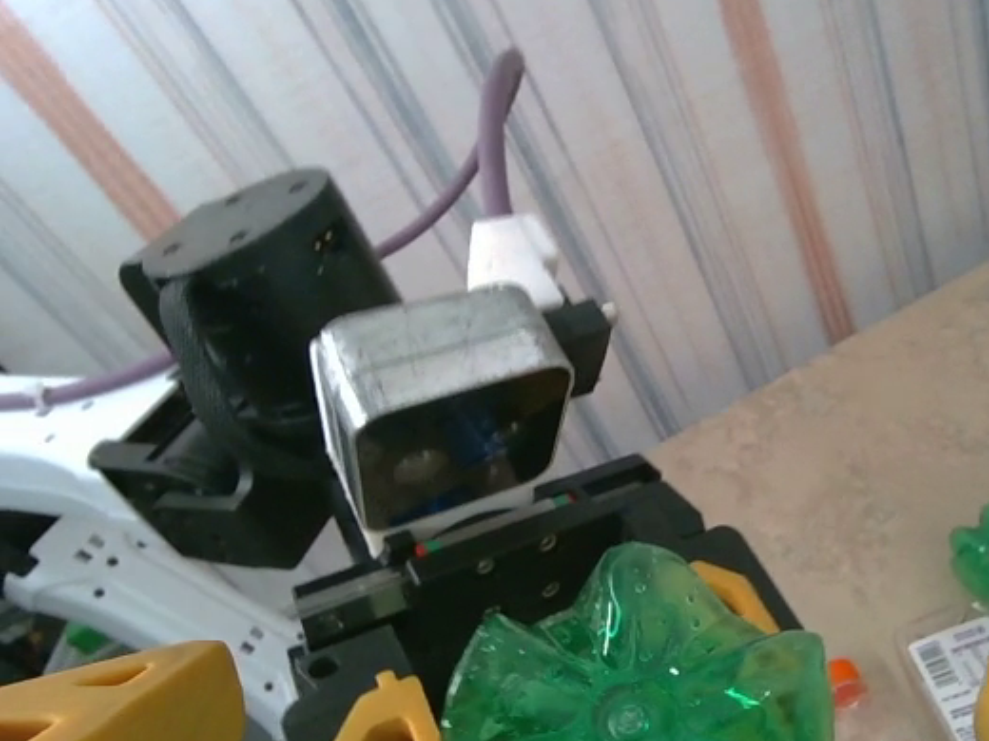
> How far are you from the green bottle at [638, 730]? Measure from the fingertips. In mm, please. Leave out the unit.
7
